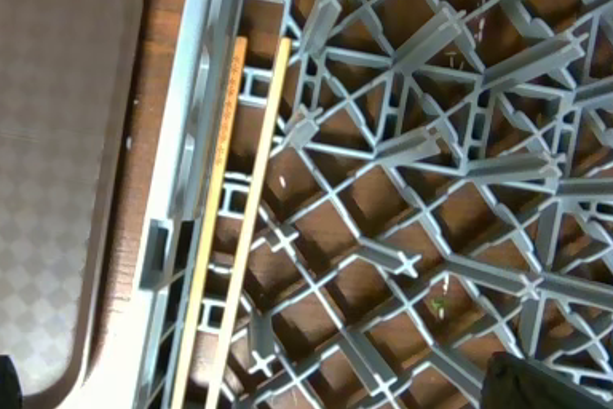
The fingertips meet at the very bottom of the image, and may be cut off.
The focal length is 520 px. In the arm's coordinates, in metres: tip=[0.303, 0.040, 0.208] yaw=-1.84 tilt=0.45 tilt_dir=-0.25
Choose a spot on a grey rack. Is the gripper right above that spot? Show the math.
Grey rack: pixel (484, 163)
Where the gripper would land: (244, 278)
Offset right in the image ≈ 0.127 m
Offset up in the image ≈ 0.063 m
Image right, in the arm's axes = (cos(yaw), sin(yaw)) = (cos(-1.84), sin(-1.84)) = (-0.266, -0.964)
Image up, in the arm's axes = (-sin(yaw), cos(yaw)) = (0.964, -0.266)
Move = offset right * image right + offset up * image up = 0.127 * (-0.266, -0.964) + 0.063 * (0.964, -0.266) = (0.027, -0.139) m
New position = tip + move = (0.303, 0.040) + (0.027, -0.139) = (0.330, -0.099) m
Distance to move = sqrt(0.027^2 + (-0.139)^2) = 0.142 m
Lined up (within 0.02 m)? 0.142 >= 0.02, so no
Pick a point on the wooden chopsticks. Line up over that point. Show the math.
Wooden chopsticks: pixel (246, 227)
Where the gripper would land: (244, 278)
Offset right in the image ≈ 0.001 m
Offset up in the image ≈ 0.028 m
Image right, in the arm's axes = (cos(yaw), sin(yaw)) = (cos(-1.84), sin(-1.84)) = (-0.266, -0.964)
Image up, in the arm's axes = (-sin(yaw), cos(yaw)) = (0.964, -0.266)
Move = offset right * image right + offset up * image up = 0.001 * (-0.266, -0.964) + 0.028 * (0.964, -0.266) = (0.027, -0.008) m
New position = tip + move = (0.303, 0.040) + (0.027, -0.008) = (0.330, 0.032) m
Distance to move = sqrt(0.027^2 + (-0.008)^2) = 0.028 m
Lined up already (within 0.02 m)? 0.028 >= 0.02, so no
